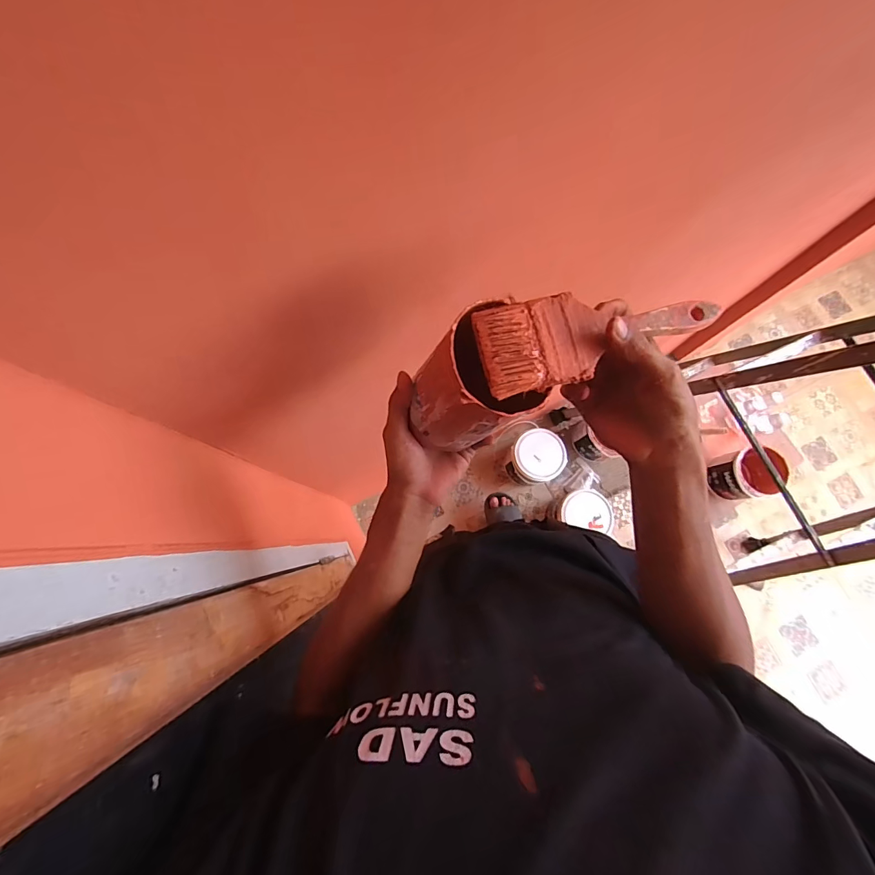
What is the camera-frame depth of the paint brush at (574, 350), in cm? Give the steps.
Edge pixels: (479, 360), (716, 304)
Actual size parallel to the image plane: about 18.1 cm
Size in the image = sqrt((716 - 479)^2 + (360 - 304)^2) = 244 px
Focal length: about 420 px
Distance = focal length * actual size / size in the image = 420 * 18.1 / 244 = 31.2 cm
